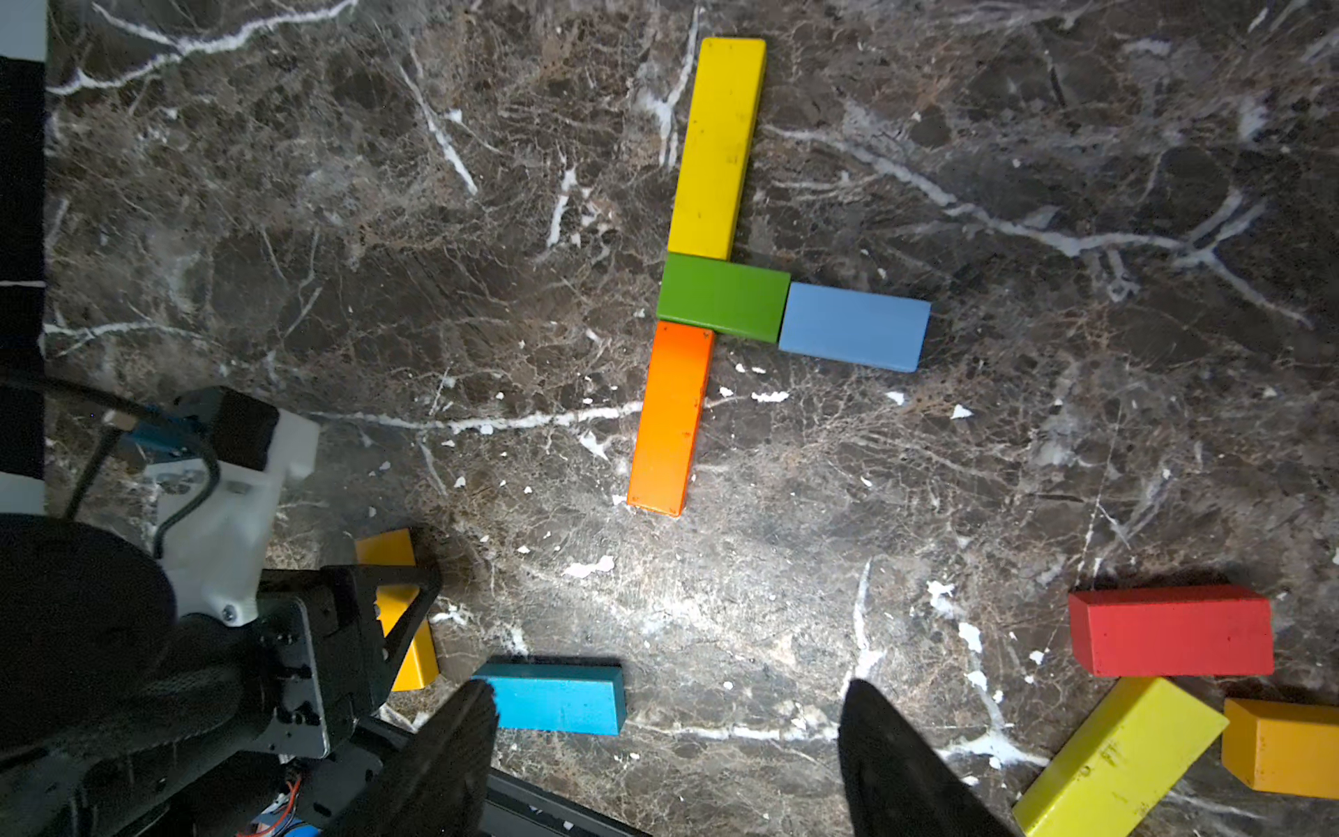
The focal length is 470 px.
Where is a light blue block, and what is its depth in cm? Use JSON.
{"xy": [853, 326], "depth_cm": 20.9}
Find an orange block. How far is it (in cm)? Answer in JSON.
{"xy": [681, 353], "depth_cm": 23.0}
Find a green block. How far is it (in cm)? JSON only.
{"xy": [727, 298], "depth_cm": 22.1}
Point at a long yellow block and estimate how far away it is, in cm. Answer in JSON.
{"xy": [1146, 734], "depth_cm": 19.8}
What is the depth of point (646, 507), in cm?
24.1
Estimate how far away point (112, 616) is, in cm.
12.1
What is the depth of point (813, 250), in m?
0.225
